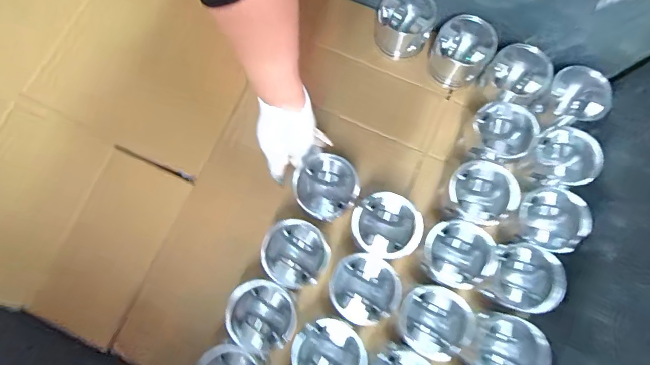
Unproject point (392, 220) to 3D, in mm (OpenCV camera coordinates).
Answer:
(97, 55, 572)

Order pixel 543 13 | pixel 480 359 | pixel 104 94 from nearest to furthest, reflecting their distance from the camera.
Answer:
pixel 480 359
pixel 543 13
pixel 104 94

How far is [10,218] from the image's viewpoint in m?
0.669

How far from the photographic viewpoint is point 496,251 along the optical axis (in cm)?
54.8

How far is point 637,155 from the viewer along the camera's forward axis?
51.5 centimetres

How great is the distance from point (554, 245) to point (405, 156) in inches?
9.65

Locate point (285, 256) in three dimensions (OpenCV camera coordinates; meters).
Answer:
(-0.056, 0.106, 0.568)

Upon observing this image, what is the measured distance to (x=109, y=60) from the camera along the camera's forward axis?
73.7cm

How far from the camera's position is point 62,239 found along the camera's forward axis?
667 mm

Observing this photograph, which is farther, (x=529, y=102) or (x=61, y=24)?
(x=61, y=24)

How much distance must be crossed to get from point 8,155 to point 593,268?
0.937 meters

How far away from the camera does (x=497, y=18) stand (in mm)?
647

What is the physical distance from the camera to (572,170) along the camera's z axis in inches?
22.80

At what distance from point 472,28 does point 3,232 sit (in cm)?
83.5

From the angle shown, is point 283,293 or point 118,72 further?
point 118,72

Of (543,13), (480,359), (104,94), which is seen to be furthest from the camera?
(104,94)

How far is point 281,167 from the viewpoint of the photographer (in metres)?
0.520

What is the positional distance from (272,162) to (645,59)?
546 mm

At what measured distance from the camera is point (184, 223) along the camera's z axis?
0.637 m

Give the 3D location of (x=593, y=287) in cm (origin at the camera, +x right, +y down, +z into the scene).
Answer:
(36.8, 14.4, 54.5)

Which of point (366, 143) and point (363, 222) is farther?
point (366, 143)

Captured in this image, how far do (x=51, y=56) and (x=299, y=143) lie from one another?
549mm

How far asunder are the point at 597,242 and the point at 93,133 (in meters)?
0.823
